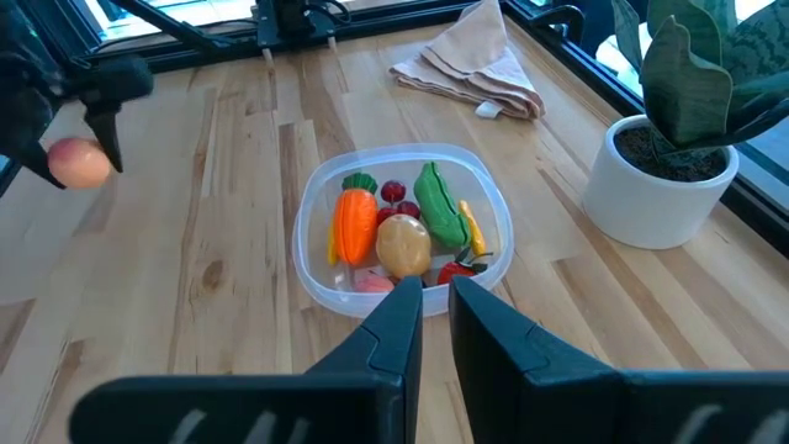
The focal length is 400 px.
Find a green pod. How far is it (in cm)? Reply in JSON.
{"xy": [445, 221], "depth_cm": 34.1}
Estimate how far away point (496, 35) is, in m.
0.635
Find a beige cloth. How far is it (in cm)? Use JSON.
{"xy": [464, 68], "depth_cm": 59.2}
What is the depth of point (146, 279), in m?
0.371
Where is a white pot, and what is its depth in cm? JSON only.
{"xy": [647, 210], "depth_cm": 33.1}
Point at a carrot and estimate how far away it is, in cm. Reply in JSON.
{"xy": [354, 210], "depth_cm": 35.5}
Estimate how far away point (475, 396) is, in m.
0.082
